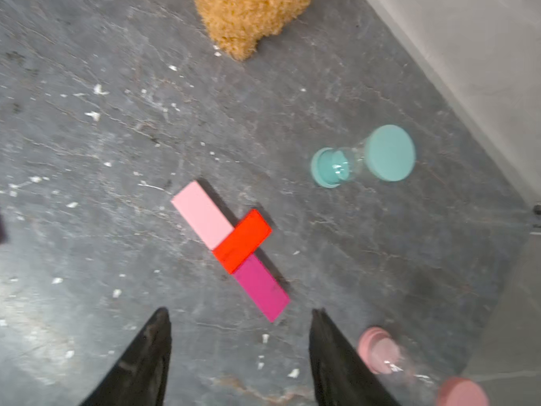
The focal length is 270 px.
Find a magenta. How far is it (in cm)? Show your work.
Location: (261, 289)
Edge pixels: (243, 263), (282, 312)
Size in pixels = √((282 − 243)² + (312 − 263)²) = 63 px
Physical size ≈ 6.0 cm
Distance from the camera = focal length × physical size / size in pixels = 270 × 6.0 / 63 = 25.7 cm
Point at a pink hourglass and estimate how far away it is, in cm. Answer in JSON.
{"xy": [383, 350], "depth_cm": 27.9}
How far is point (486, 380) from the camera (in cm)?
34.3
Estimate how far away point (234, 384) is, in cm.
25.9
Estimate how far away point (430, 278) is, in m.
0.333
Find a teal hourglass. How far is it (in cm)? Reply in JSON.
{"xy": [362, 160], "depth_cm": 22.9}
